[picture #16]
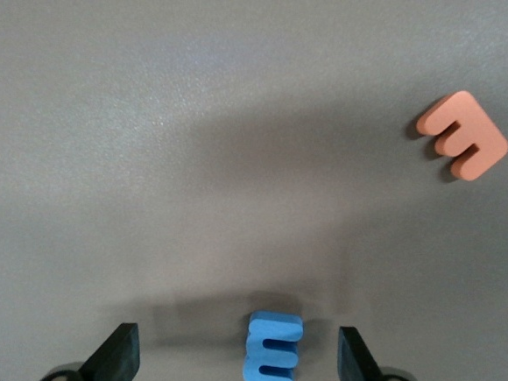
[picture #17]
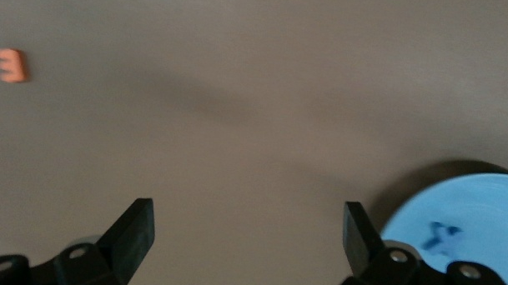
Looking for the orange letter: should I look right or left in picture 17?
Left.

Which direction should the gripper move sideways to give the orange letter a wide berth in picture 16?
Left.

